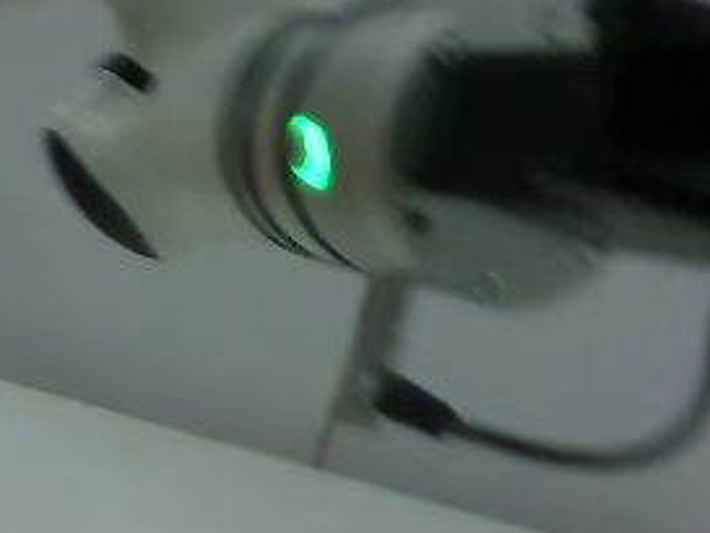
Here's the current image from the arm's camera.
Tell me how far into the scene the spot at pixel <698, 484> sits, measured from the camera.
That's 77.8 centimetres.
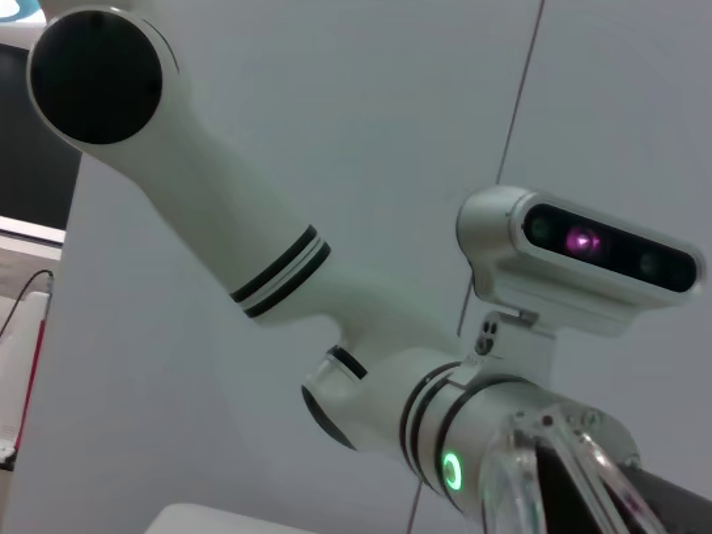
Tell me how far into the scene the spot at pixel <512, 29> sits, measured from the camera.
That's 71.8 centimetres.
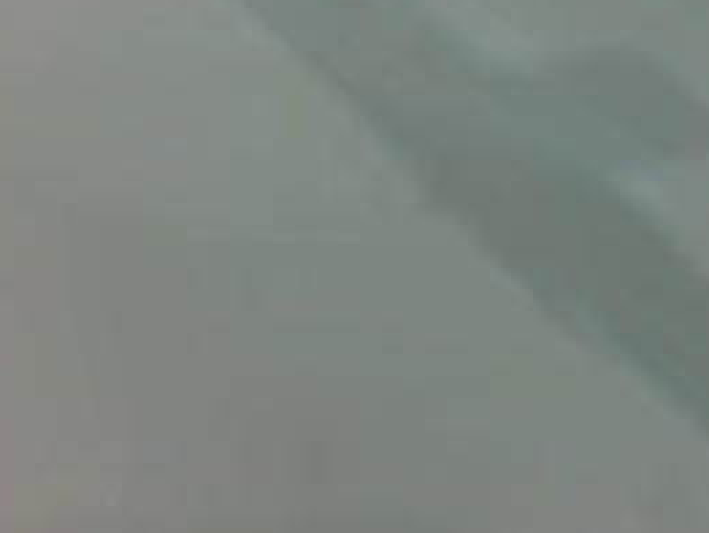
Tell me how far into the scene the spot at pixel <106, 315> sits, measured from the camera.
That's 30.4 centimetres.
